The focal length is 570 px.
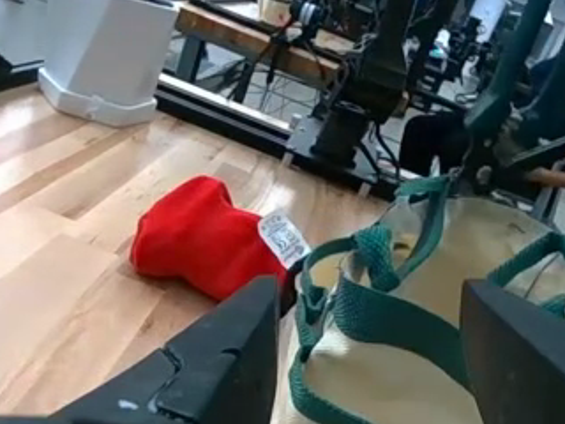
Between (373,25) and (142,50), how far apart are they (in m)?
0.282

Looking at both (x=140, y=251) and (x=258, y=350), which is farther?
(x=140, y=251)

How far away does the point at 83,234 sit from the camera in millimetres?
442

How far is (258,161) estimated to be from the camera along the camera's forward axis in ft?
2.390

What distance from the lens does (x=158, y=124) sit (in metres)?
0.720

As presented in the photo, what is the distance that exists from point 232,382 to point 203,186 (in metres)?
0.376

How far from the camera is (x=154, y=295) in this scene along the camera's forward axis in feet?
1.321

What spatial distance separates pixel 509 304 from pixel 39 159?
0.510m

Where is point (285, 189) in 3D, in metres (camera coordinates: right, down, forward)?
(0.004, -0.026, 0.671)

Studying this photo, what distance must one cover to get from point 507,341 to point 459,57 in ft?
9.394

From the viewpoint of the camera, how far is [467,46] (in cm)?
267.8

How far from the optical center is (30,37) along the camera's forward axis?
371.2 cm

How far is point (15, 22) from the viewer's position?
3832 mm

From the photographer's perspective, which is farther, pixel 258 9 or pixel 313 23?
pixel 258 9

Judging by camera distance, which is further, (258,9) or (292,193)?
(258,9)

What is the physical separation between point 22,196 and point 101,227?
0.066m

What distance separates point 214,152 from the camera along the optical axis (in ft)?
2.289

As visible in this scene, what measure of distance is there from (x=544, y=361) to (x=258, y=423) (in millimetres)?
42

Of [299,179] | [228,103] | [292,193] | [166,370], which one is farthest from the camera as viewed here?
[228,103]

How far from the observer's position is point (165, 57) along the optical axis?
2.232 feet

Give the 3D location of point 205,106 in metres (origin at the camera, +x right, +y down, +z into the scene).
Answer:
(-0.105, -0.146, 0.804)

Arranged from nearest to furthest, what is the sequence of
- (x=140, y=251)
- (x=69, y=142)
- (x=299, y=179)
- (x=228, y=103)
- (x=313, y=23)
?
1. (x=140, y=251)
2. (x=69, y=142)
3. (x=299, y=179)
4. (x=228, y=103)
5. (x=313, y=23)

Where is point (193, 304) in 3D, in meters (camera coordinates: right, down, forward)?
(-0.062, 0.065, 0.408)
